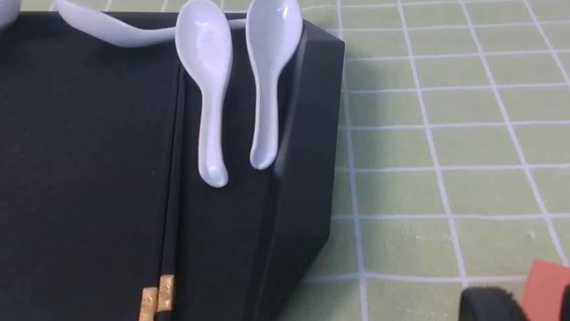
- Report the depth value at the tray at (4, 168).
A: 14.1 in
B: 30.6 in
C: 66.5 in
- A
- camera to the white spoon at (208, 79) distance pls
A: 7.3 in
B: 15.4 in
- B
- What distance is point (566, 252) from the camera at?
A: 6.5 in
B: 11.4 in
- B
